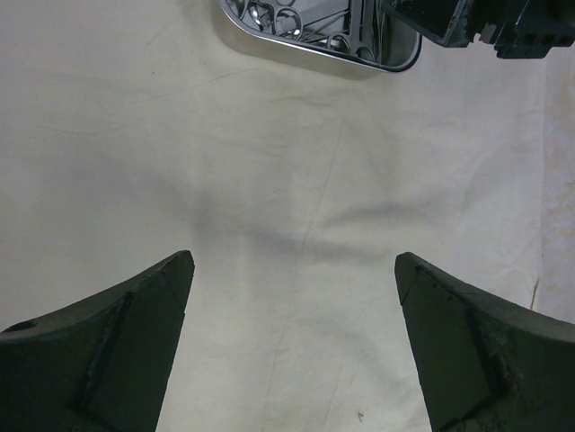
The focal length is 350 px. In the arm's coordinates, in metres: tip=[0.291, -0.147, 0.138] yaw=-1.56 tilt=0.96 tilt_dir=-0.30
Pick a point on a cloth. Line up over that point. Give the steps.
Cloth: at (154, 141)
Spot straight below the gripper: (232, 246)
Gap right in the picture ≈ -0.054 m
Gap up in the picture ≈ 0.073 m
Picture right, in the arm's axes = (cos(yaw), sin(yaw)) = (cos(-1.56), sin(-1.56)) = (0.011, -1.000)
Picture up, in the arm's axes = (-sin(yaw), cos(yaw)) = (1.000, 0.011)
Move = gap right · picture right + gap up · picture up = -0.054 · (0.011, -1.000) + 0.073 · (1.000, 0.011) = (0.072, 0.055) m
Goal = tip + move = (0.291, -0.147) + (0.072, 0.055) = (0.363, -0.092) m
Length of the move = √(0.072² + 0.055²) = 0.091 m
Lined up already (within 0.02 m)? 0.091 ≥ 0.02, so no
